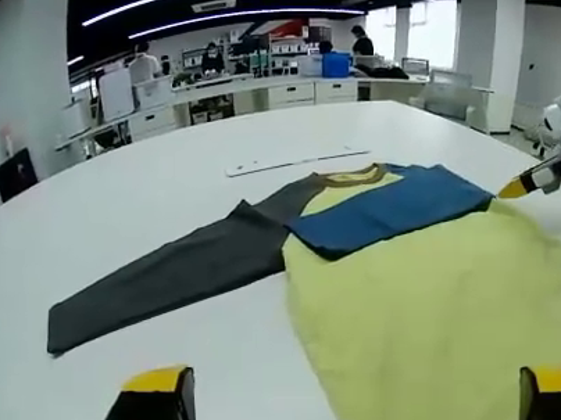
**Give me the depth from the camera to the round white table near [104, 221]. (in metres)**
0.466 metres

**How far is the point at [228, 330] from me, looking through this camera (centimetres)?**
23.8 centimetres

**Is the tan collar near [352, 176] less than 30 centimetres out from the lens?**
no

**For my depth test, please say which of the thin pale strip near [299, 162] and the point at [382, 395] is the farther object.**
the thin pale strip near [299, 162]

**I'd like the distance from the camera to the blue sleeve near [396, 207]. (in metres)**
0.363 metres

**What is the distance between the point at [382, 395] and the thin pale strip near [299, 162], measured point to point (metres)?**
0.460 metres

